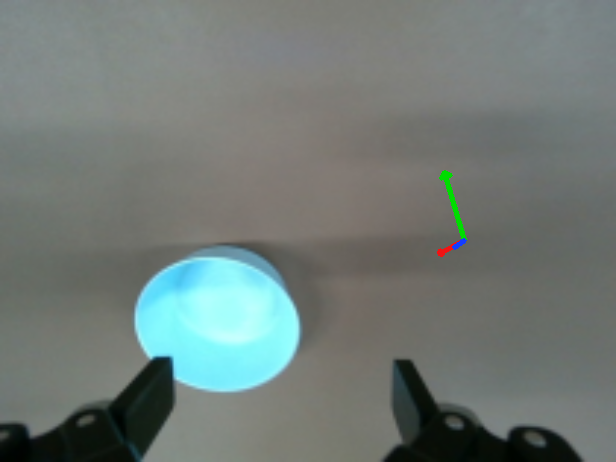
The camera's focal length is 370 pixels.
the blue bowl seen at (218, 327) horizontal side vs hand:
left
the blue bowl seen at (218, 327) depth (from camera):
32 centimetres
